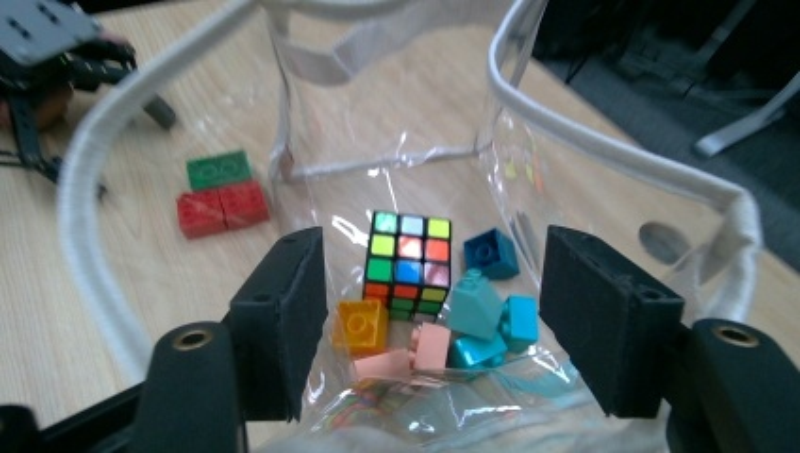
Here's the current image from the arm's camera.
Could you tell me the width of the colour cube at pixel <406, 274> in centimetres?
~5.5 centimetres
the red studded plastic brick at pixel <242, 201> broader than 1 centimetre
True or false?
True
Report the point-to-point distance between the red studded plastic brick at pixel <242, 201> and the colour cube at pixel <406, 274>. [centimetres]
~15.2 centimetres
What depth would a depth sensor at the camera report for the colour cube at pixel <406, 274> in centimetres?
~26.4 centimetres
